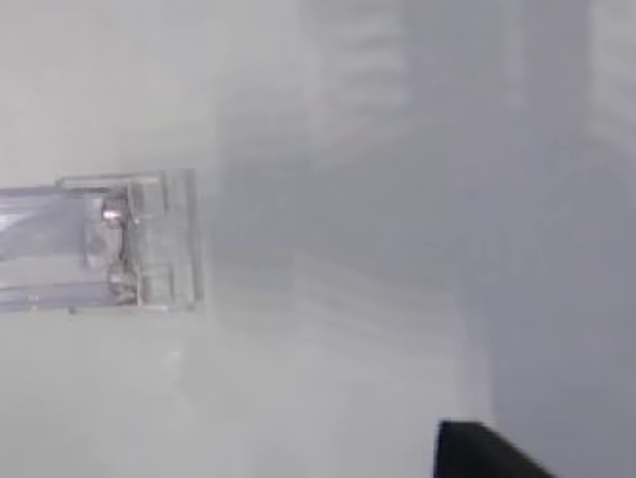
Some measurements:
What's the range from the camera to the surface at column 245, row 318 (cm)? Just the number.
26.6
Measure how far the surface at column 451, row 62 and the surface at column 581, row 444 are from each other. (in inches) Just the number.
4.7
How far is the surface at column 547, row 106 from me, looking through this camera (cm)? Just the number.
26.5
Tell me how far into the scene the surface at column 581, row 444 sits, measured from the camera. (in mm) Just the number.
285
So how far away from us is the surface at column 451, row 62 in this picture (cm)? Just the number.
26.0
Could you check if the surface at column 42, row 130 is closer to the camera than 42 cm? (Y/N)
Y
